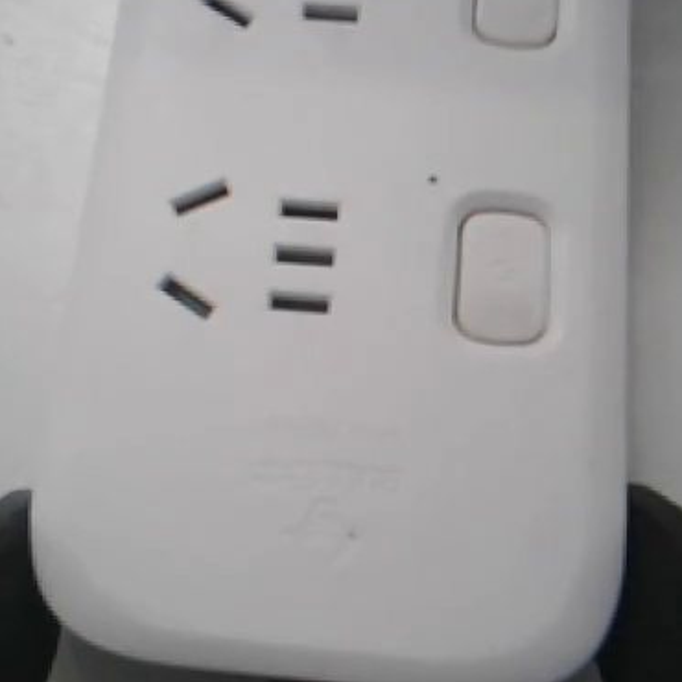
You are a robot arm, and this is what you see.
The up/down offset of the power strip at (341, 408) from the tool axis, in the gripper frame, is 1.0 in up.
